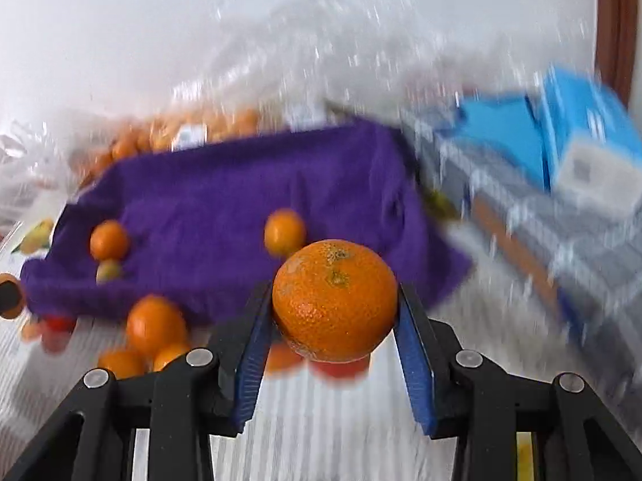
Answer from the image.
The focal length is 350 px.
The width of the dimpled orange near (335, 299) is 4.1 cm.
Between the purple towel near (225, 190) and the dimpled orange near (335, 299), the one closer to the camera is the dimpled orange.
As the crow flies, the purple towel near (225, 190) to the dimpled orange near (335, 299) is 28.3 cm.
